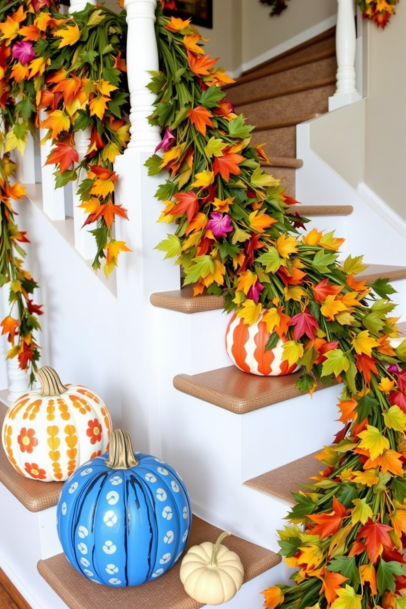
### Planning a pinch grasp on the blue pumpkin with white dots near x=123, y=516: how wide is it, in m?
~0.27 metres

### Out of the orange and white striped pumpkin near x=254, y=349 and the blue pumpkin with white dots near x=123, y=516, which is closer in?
The blue pumpkin with white dots

